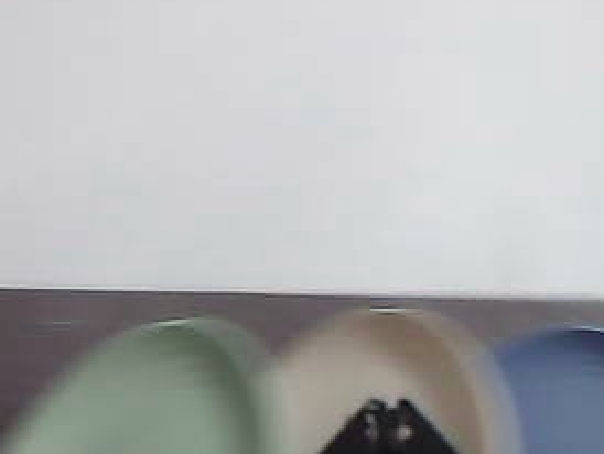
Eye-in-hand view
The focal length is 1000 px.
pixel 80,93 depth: 774 mm
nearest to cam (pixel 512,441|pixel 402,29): Pixel 512,441
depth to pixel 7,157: 775 mm
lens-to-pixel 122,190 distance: 828 mm
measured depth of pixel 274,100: 843 mm
